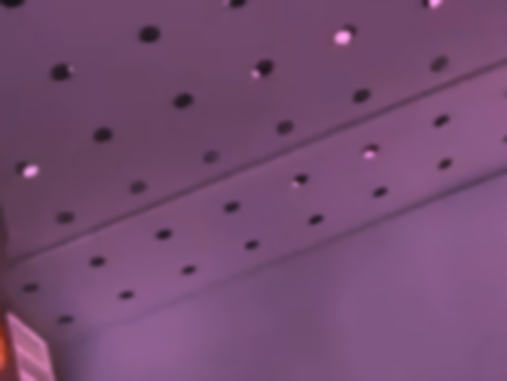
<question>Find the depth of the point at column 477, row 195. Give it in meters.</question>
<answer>0.284</answer>
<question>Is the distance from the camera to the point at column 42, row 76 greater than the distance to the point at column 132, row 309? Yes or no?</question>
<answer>no</answer>
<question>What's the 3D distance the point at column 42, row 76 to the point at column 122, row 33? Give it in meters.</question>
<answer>0.023</answer>
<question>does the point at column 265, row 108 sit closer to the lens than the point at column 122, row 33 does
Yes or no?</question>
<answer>no</answer>
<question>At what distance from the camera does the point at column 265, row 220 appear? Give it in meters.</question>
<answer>0.268</answer>
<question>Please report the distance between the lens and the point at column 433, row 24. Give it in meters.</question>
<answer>0.224</answer>
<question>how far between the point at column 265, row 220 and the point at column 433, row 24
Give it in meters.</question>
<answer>0.086</answer>
